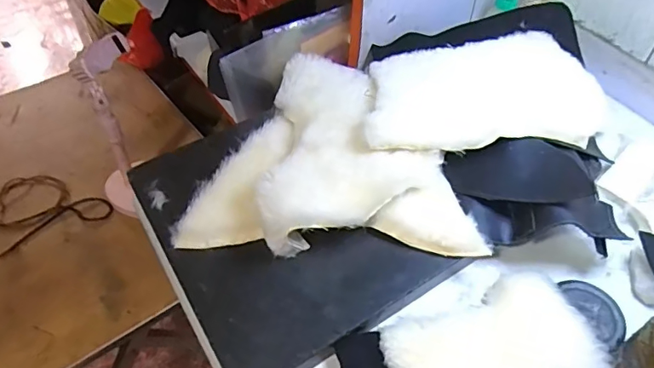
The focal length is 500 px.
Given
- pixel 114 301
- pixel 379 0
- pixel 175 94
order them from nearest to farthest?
pixel 379 0
pixel 114 301
pixel 175 94

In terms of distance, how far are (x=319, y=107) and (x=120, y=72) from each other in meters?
0.668

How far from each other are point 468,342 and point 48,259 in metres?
0.603

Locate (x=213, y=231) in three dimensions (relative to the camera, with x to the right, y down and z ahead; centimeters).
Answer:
(-9.8, 4.1, 43.5)

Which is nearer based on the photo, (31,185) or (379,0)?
(379,0)

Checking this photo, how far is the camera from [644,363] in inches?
12.77

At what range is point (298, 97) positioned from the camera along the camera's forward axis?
503 millimetres

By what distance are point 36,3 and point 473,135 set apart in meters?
2.287

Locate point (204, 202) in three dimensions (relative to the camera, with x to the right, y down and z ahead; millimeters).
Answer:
(-109, 16, 447)

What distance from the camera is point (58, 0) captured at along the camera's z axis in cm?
229.1

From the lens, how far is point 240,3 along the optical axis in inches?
27.14

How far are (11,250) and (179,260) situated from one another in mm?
437

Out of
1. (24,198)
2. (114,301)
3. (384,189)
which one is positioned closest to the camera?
(384,189)

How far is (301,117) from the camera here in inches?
19.47

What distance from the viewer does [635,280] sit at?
0.434 metres

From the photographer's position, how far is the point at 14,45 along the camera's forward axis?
2006 millimetres

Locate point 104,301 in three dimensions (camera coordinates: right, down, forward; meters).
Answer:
(-0.301, 0.159, 0.680)

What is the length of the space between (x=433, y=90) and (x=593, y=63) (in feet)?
0.822

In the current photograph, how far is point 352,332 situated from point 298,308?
1.82 inches

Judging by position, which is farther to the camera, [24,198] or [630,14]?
[24,198]

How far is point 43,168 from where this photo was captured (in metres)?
0.827

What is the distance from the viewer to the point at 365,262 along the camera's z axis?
1.391 ft

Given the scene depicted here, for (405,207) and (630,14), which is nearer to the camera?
(405,207)
